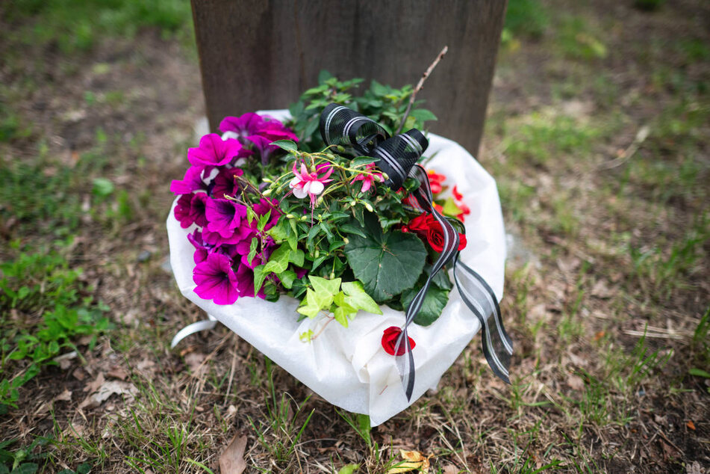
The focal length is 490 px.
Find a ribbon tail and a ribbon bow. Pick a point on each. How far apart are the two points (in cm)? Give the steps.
Ribbon tail: pixel (484, 312), depth ≈ 58.4 cm
Ribbon bow: pixel (396, 173), depth ≈ 55.9 cm
Gap in the image plane ≈ 19.1 cm
Depth gap = 58.4 - 55.9 = 2.5 cm
Straight-line distance = sqrt(gap in the image plane^2 + depth gap^2) = sqrt(19.1^2 + 2.5^2) = 19.3 cm
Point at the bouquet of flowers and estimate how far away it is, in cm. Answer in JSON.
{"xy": [338, 242], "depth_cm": 55.9}
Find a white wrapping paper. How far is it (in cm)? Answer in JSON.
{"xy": [358, 344], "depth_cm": 55.0}
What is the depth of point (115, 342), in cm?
73.7
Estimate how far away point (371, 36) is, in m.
0.728
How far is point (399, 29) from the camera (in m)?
0.722
